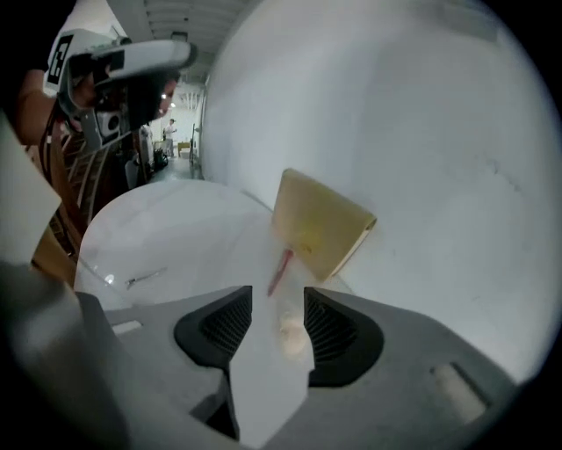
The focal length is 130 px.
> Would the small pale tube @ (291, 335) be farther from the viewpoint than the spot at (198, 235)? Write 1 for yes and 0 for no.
0
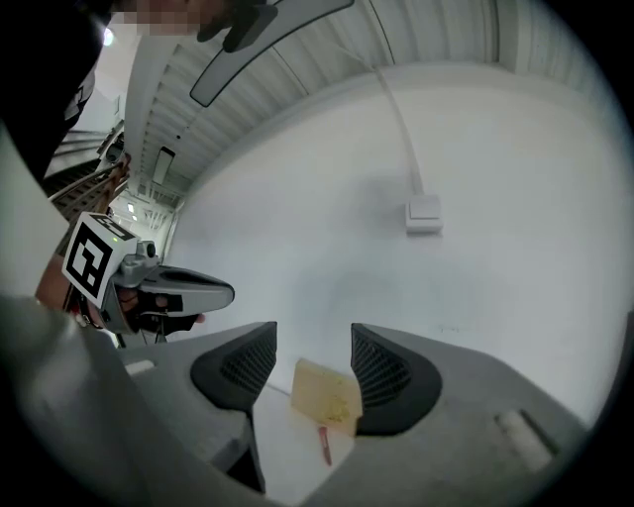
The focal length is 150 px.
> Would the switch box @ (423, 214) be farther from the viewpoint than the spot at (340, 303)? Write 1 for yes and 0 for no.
0
